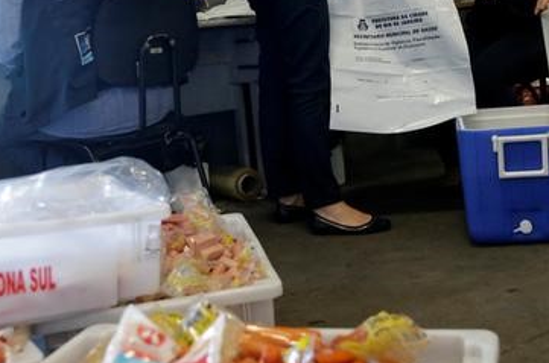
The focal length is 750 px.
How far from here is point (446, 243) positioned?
187 cm

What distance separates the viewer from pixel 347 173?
9.56 ft

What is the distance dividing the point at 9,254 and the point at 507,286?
1.04m

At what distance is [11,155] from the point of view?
5.83 feet

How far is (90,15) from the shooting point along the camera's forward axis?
1.63m

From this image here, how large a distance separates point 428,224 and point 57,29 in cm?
110

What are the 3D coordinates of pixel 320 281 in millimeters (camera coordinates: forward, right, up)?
(1665, 101, -220)

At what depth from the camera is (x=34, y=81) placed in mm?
1639

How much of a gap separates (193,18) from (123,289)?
925mm

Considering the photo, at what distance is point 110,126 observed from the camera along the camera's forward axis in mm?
1709

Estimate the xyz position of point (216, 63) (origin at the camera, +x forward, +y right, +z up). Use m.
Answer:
(2.63, -0.20, 0.42)

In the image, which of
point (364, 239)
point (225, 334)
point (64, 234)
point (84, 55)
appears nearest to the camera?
point (225, 334)

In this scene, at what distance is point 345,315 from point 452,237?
56 centimetres

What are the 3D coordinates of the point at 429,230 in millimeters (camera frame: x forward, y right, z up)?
(2002, 416, -129)

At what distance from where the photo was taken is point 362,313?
57.6 inches

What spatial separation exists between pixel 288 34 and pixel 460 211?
29.2 inches

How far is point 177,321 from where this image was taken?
79 cm

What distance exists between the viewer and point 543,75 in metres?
2.26

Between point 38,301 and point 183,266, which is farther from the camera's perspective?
point 183,266

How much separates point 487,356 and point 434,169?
2112 mm

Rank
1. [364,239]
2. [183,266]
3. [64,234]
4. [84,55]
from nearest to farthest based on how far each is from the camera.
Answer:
[64,234] → [183,266] → [84,55] → [364,239]

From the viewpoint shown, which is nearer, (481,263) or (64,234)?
(64,234)

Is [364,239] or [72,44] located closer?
[72,44]
